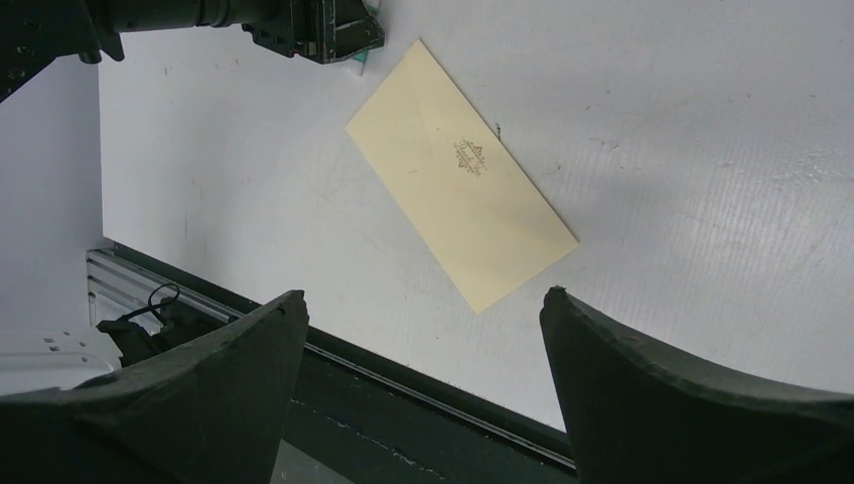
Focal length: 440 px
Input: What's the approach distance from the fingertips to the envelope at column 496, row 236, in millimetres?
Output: Roughly 158 mm ahead of the tips.
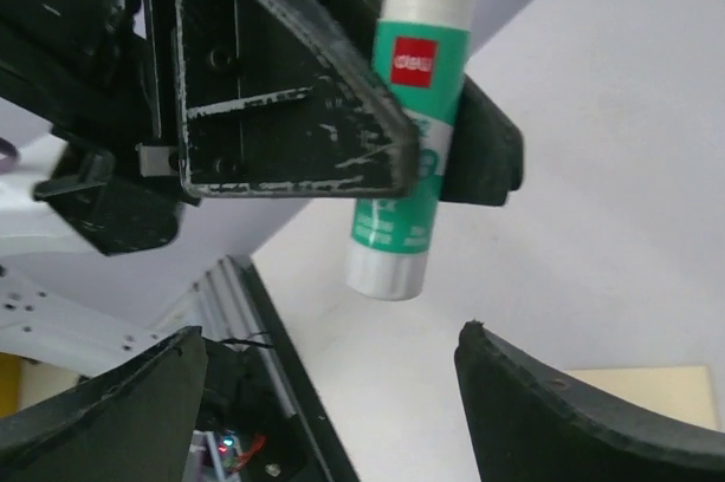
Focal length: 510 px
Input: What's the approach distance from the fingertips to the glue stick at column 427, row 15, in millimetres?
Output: Roughly 19 mm ahead of the tips.
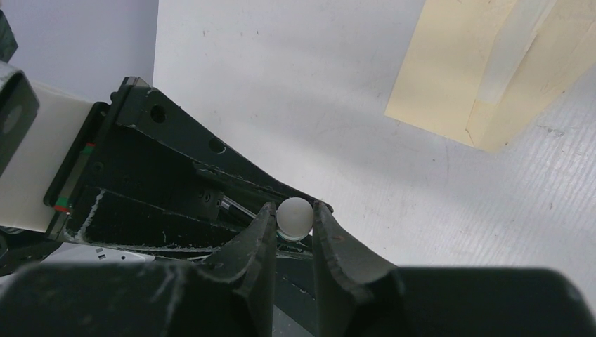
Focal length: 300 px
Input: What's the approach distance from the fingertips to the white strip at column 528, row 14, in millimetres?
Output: Roughly 213 mm ahead of the tips.
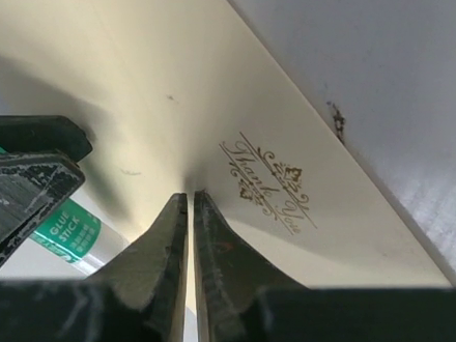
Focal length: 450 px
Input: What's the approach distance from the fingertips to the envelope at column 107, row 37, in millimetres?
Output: Roughly 33 mm ahead of the tips.
